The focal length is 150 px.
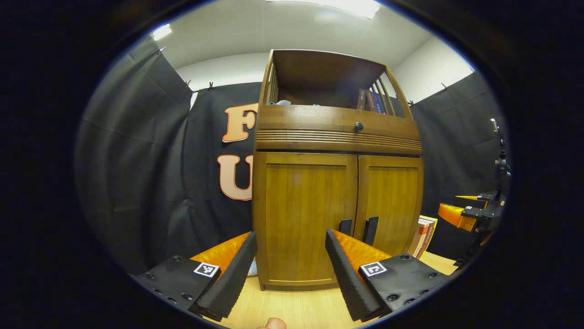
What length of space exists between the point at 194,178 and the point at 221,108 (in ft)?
1.917

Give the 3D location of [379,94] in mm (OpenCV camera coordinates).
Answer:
(475, -436, 580)

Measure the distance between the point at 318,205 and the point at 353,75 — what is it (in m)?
0.756

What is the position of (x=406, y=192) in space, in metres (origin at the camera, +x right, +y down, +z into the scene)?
(0.367, 0.091, 0.348)

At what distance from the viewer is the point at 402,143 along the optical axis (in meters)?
0.377

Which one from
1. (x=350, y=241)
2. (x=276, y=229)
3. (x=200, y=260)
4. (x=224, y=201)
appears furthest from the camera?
(x=224, y=201)

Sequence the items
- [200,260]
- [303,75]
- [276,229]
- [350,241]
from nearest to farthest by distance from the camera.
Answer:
[200,260]
[350,241]
[276,229]
[303,75]

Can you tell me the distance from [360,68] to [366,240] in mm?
832

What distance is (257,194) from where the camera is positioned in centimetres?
35.5

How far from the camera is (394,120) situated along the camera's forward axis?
39.0 centimetres

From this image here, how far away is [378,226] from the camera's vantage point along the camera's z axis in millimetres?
340

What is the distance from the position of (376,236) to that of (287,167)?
35.4cm

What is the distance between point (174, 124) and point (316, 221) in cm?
102.4

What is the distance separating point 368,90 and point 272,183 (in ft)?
2.365

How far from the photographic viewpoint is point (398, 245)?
0.329m

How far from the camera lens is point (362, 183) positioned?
14.12 inches

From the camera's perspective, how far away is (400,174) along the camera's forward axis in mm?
358

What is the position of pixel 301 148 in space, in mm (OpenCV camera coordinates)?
(31, -54, 375)

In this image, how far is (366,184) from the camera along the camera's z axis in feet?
1.174

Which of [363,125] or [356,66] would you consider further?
[356,66]

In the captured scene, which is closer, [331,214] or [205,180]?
[331,214]

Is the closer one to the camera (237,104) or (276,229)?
(276,229)

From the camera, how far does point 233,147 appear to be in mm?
877
